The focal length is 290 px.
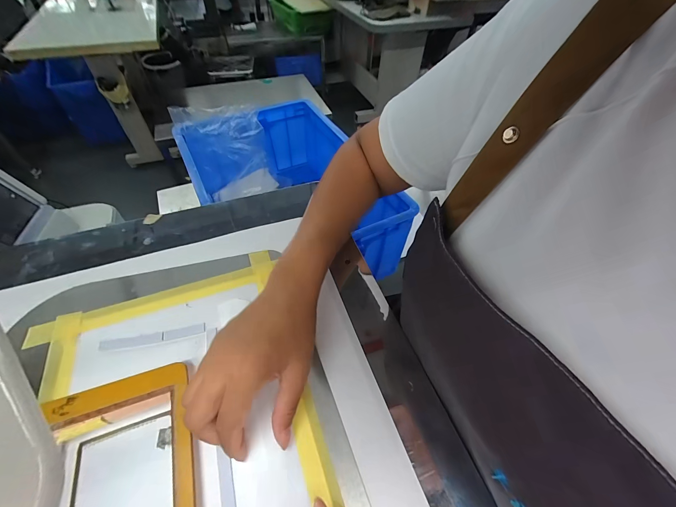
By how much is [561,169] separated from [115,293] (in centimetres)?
44.1

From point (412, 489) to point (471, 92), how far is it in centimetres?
31.8

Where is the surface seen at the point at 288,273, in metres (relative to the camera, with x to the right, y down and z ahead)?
(-0.045, 0.018, 0.269)

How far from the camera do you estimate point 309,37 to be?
226.9cm

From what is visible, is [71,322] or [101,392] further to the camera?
[71,322]

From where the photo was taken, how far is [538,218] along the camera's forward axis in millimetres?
180

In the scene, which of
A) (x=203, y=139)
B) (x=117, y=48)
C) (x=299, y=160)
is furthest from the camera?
(x=117, y=48)

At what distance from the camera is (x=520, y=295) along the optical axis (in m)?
0.185

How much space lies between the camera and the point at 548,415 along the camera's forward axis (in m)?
0.168

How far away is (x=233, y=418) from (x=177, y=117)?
697 mm

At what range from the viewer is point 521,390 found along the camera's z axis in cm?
18.1

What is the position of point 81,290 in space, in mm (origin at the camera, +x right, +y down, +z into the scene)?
(-299, 43, 341)

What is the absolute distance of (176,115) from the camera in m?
0.675

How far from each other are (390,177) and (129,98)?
1.906m

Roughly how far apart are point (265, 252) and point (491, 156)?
0.898ft

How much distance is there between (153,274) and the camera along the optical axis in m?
0.357

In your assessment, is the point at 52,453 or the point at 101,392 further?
the point at 101,392

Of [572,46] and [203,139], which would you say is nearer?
[572,46]

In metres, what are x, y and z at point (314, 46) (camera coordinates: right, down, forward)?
(-0.194, -1.690, 2.382)

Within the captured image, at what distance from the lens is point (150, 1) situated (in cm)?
189.3

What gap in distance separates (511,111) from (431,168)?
0.362 ft

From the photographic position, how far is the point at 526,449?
0.569 ft

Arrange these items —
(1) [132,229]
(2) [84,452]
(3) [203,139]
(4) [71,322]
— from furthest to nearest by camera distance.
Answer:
(3) [203,139] → (1) [132,229] → (4) [71,322] → (2) [84,452]
